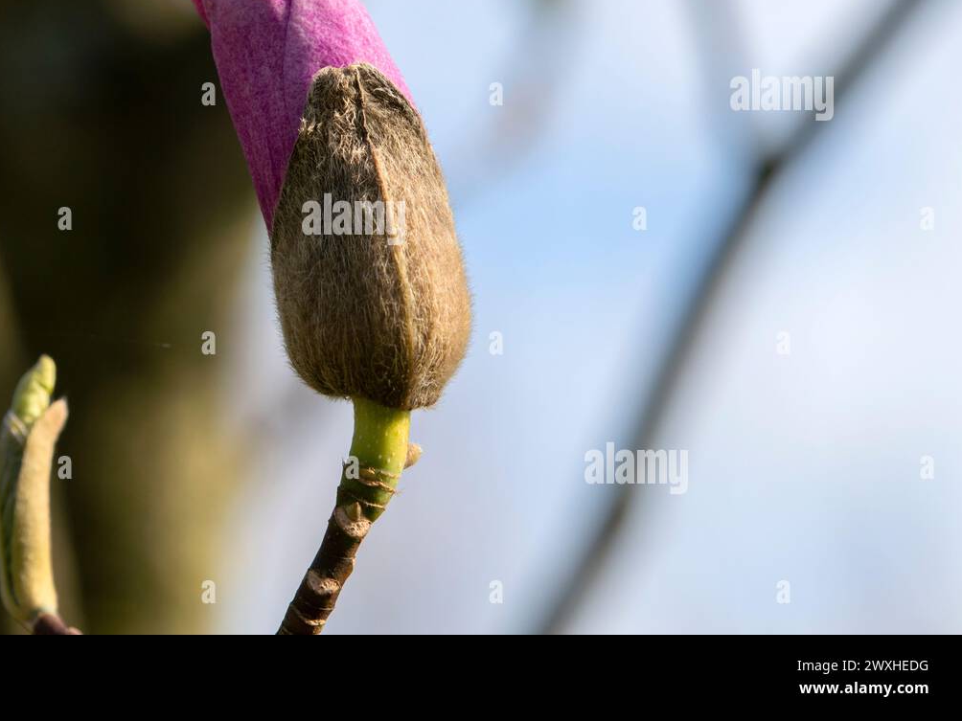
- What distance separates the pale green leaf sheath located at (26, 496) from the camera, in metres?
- 0.247 m
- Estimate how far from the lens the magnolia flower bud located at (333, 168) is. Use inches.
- 10.5 in
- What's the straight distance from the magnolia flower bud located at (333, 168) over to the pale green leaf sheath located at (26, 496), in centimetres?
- 6.4 cm
